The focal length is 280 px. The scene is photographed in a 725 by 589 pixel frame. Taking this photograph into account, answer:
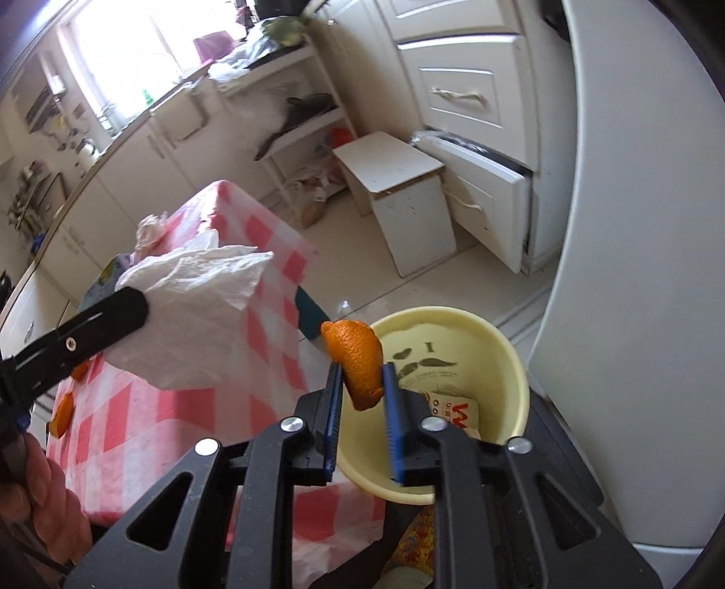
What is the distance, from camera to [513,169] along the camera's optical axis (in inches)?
14.64

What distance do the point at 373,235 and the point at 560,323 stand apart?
66.2cm

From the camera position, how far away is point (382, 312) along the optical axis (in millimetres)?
664

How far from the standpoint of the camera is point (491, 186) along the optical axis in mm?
411

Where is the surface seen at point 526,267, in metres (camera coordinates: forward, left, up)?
(0.515, -0.345, 0.078)

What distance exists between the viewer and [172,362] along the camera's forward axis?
10.1 centimetres

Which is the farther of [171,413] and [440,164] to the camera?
[440,164]

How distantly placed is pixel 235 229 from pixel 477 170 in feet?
1.338

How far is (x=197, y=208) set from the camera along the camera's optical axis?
1.164 ft

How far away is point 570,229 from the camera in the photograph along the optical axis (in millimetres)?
175

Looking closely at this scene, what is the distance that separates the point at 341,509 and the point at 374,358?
182 millimetres

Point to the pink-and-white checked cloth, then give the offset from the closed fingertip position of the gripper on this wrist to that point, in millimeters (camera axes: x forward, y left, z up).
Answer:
(137, 417), offset (8, 162, -44)

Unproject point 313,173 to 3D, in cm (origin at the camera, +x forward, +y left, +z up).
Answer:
(99.7, 19.3, 50.8)

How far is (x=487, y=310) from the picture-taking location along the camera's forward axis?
57.1cm

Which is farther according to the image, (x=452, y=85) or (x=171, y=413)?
(x=452, y=85)

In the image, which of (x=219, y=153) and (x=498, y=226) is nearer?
(x=498, y=226)

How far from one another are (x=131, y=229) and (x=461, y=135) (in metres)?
1.415

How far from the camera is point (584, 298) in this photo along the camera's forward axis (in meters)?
0.194
